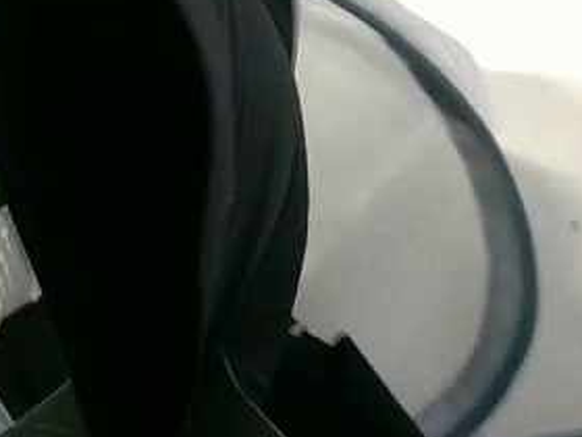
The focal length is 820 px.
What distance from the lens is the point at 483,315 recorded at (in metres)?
0.278

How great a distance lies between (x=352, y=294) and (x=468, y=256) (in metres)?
0.044

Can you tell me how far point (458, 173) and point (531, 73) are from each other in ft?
0.153

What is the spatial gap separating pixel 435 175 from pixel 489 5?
8.0 cm

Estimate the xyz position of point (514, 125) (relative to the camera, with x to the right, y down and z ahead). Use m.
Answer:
(0.080, -0.033, 0.309)

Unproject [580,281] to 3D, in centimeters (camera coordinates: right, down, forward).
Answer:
(9.0, 2.0, 26.7)

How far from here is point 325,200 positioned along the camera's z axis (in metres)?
0.336

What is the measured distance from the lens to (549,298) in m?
0.269

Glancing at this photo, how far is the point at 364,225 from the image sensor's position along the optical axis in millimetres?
319

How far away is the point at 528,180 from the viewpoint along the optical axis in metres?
0.295

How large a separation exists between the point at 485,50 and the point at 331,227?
0.092 meters

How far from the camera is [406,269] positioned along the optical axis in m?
0.301

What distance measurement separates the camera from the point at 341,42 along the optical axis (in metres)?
0.376

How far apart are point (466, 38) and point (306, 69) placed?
75 millimetres

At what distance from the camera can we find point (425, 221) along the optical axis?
307mm

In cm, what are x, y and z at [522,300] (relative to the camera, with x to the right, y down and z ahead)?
(7.4, 2.7, 27.3)

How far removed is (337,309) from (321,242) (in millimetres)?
32

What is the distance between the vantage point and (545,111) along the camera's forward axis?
0.305m
